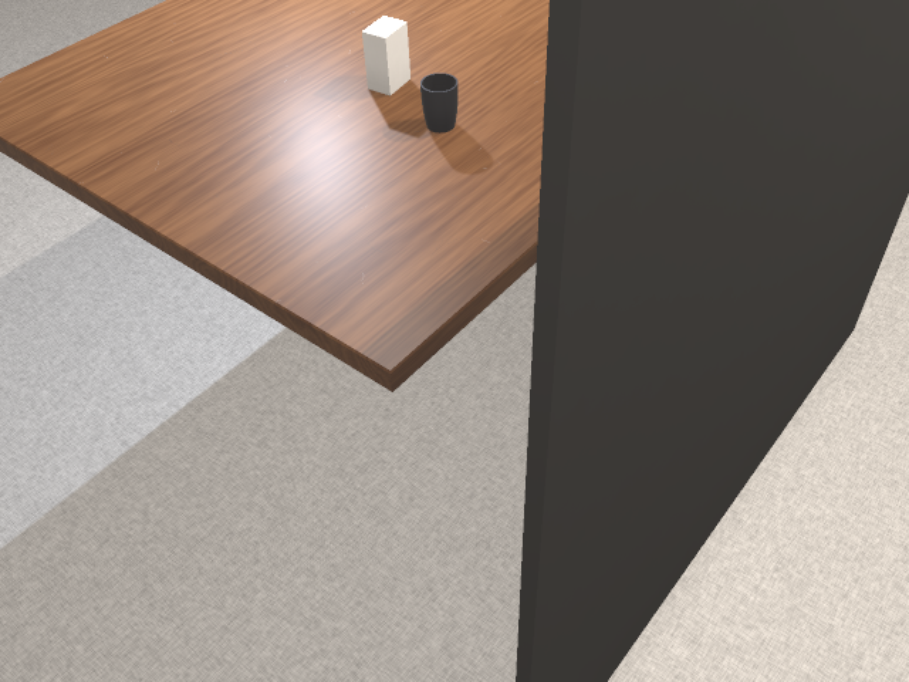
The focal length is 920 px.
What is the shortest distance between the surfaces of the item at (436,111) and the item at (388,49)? 7.5 centimeters
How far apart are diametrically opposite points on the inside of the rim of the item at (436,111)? 4.2 centimeters
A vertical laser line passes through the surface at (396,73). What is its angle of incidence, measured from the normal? 90°
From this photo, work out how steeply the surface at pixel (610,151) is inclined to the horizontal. 90°
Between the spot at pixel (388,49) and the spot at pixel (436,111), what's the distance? 11.9 centimeters
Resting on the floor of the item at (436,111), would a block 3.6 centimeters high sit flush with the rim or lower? yep
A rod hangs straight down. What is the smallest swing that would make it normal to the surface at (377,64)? 90°
